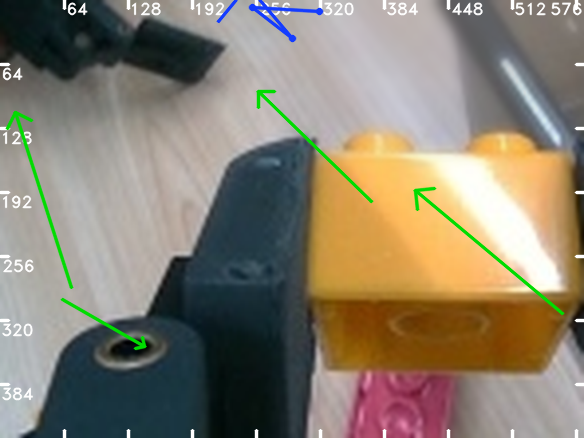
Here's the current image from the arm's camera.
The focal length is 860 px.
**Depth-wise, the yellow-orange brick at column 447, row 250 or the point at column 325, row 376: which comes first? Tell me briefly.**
Closer: the yellow-orange brick at column 447, row 250

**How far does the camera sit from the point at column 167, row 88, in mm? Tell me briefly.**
389 mm, roughly.

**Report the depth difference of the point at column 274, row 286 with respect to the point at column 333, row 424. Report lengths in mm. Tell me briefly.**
Looks like -224 mm.

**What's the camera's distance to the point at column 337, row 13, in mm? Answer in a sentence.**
The camera is 395 mm from the point at column 337, row 13.

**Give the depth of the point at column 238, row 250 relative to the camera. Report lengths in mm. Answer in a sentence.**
The depth is 77 mm.

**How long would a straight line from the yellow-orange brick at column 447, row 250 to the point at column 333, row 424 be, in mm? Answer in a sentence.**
It comes to 213 mm.

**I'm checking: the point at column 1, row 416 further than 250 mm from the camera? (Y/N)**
Y

